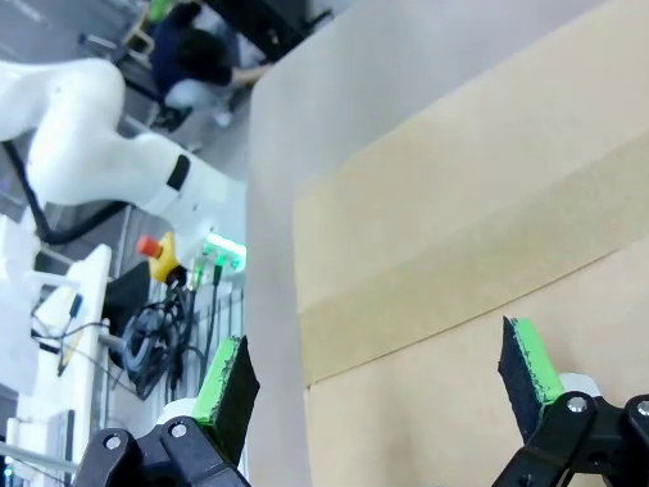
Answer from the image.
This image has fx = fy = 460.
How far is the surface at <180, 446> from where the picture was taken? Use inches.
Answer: about 3.9 inches
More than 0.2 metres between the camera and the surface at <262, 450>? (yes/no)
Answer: yes
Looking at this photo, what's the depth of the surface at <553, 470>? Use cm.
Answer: about 7.6 centimetres
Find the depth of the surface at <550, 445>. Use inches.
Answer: about 3.3 inches
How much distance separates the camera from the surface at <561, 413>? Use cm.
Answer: about 9.0 centimetres
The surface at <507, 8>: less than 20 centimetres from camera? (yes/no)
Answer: no
